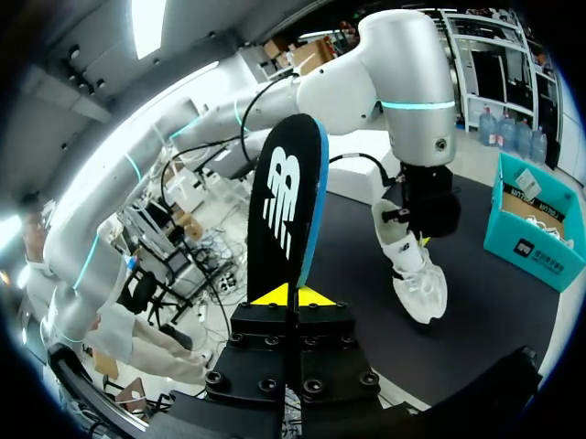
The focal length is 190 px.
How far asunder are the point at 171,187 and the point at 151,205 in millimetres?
811

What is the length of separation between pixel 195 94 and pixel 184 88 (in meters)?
0.36

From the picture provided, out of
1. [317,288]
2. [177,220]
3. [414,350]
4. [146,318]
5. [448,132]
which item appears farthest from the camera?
[177,220]

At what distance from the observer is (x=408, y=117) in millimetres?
159

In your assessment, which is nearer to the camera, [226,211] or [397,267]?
[397,267]

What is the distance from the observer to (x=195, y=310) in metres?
1.65

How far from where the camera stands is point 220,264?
1.88m

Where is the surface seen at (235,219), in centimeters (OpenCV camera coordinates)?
(-81.2, 4.4, 259.2)

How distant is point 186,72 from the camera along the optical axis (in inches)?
123.33

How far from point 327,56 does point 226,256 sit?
348.6 cm

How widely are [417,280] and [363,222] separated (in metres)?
0.34

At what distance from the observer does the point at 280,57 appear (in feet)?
11.72

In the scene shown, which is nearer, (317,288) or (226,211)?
(317,288)

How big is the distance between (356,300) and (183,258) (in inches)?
68.88

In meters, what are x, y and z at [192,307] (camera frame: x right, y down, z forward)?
(-1.086, 0.981, 1.694)

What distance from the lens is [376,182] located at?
59.3 centimetres

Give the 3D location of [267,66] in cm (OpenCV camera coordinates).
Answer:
(-73.6, -409.2, 411.4)

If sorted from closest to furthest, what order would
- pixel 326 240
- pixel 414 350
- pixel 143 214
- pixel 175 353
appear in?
pixel 414 350 → pixel 326 240 → pixel 175 353 → pixel 143 214

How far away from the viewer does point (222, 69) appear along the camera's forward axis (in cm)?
365.3

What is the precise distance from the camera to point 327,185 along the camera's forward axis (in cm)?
77.4

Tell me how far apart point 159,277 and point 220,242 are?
0.91 metres

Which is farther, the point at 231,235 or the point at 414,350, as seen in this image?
the point at 231,235

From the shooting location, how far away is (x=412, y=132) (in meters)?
0.17
